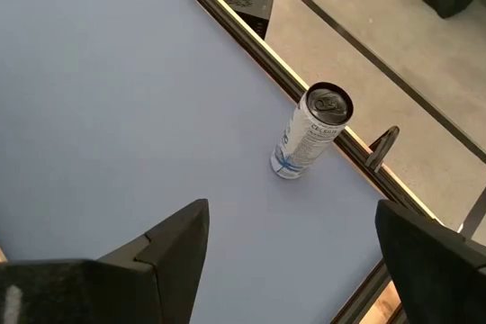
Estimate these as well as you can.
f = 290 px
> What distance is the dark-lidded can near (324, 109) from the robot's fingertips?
About 214 mm.
